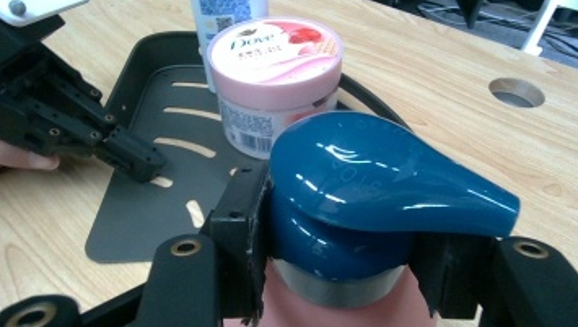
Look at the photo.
**Say which is nearer to the lens: the spot at (490,145) or the spot at (526,248). Answer in a sentence.**
In this photo, of the spot at (490,145) and the spot at (526,248), the one closer to the camera is the spot at (526,248).

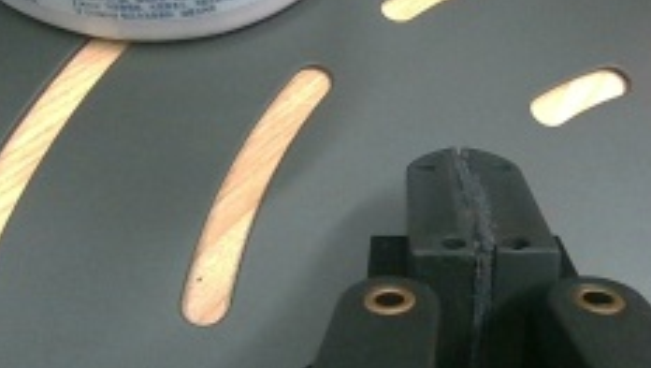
**Say which is nearer to the lens: the spot at (366,341) or the spot at (189,51). Answer in a sentence.**
In this photo, of the spot at (366,341) and the spot at (189,51), the one closer to the camera is the spot at (366,341).

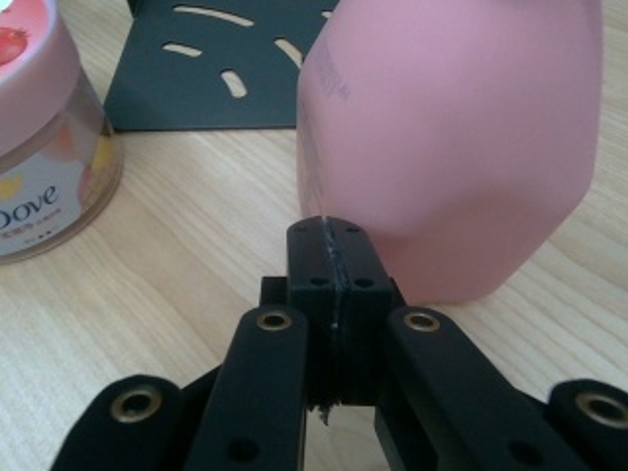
**Say which is nearer to the lens: the spot at (360,303) or the spot at (530,379). Answer in a sentence.**
In this photo, of the spot at (360,303) and the spot at (530,379), the one closer to the camera is the spot at (360,303).

